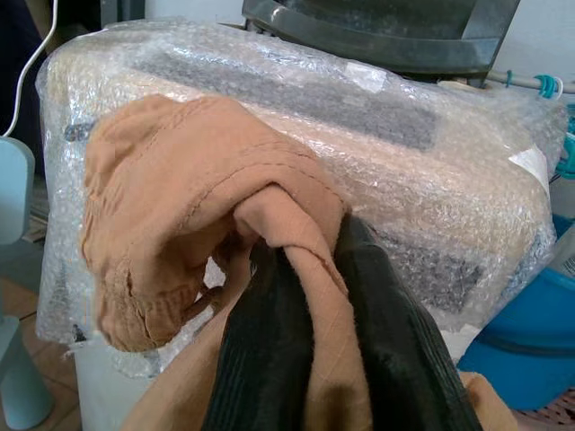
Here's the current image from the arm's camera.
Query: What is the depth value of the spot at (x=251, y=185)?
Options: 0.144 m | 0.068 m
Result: 0.068 m
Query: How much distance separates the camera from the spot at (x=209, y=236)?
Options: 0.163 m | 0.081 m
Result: 0.081 m
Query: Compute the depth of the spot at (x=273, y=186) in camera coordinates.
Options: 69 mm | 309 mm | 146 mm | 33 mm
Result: 69 mm
